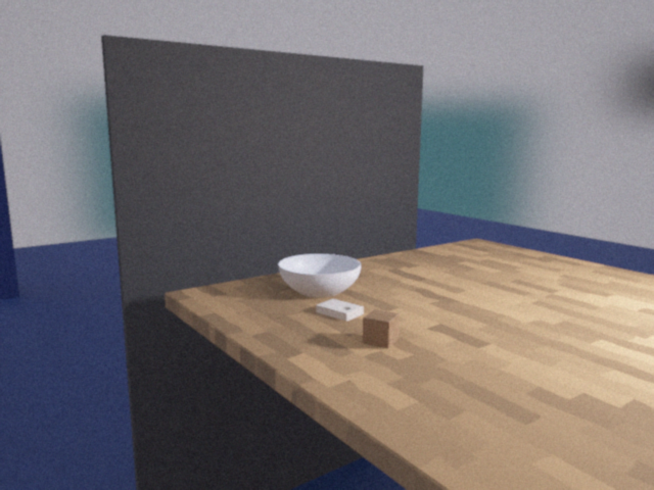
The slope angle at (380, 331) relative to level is 90°.
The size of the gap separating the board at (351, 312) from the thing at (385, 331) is 67 millimetres.
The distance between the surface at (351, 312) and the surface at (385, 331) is 123 millimetres.
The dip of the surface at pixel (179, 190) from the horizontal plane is 90°.
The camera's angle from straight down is 78°.
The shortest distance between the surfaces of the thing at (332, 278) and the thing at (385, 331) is 150 millimetres.
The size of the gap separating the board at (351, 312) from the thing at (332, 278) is 23 millimetres.
